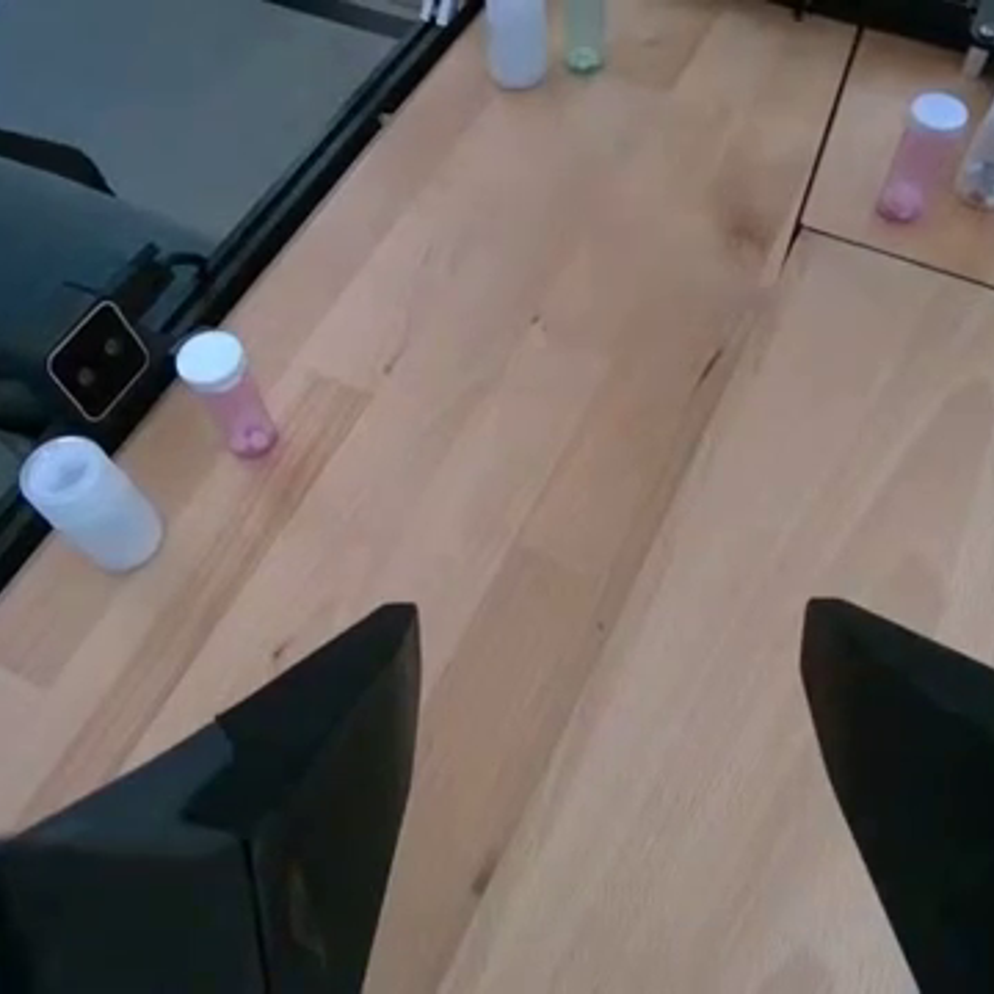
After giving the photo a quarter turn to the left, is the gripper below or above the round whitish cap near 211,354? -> above
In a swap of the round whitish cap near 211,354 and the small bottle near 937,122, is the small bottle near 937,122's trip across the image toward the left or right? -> left
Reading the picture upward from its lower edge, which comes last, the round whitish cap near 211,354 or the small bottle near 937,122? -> the small bottle
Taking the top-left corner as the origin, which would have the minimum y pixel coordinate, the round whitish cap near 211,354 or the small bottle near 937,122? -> the small bottle
